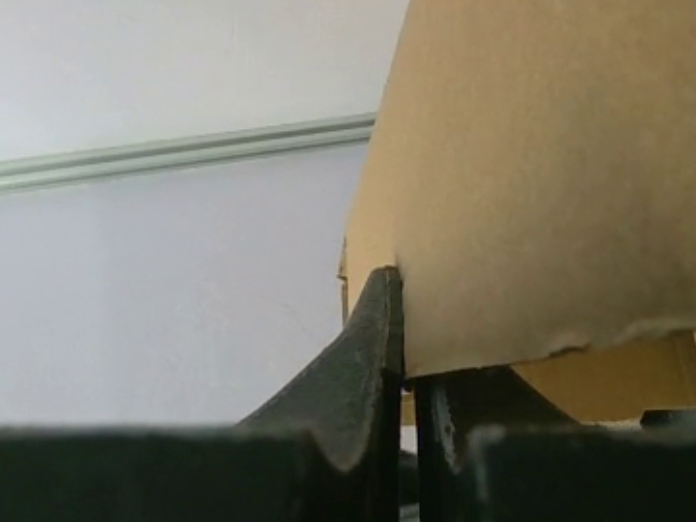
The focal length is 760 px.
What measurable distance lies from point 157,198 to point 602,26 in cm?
93.5

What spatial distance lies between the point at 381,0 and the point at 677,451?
31.18 inches

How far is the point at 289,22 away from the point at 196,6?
3.85 inches

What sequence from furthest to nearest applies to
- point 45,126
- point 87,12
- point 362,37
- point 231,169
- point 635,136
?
point 231,169 > point 45,126 > point 362,37 > point 87,12 > point 635,136

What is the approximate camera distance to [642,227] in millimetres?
66

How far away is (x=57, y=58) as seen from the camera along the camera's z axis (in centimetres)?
79.1

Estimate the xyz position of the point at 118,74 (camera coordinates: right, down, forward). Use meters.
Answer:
(-0.247, -0.204, 0.830)

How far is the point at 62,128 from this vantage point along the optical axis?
91.0cm

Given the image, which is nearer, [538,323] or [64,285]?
[538,323]

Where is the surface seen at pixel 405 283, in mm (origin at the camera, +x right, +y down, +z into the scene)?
(10, 4, 132)

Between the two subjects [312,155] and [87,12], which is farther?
[312,155]

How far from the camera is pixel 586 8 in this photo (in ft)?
0.255

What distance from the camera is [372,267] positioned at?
16.1 centimetres

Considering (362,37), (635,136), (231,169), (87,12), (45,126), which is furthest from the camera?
(231,169)

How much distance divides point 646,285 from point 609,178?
1.2 cm

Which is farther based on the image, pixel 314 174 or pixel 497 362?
pixel 314 174

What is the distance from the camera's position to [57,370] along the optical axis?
89.8 centimetres

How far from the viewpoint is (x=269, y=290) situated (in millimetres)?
934

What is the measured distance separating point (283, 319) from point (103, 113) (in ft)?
1.048

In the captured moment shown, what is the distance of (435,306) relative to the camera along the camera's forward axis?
0.375ft

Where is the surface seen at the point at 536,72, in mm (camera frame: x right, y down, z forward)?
(23, -23, 89)

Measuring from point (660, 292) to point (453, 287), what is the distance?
0.046m

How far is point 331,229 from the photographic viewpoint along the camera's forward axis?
3.156 ft
